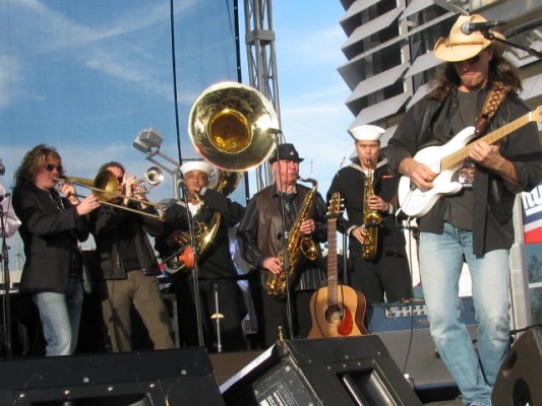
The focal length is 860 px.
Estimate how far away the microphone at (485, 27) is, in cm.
402.3
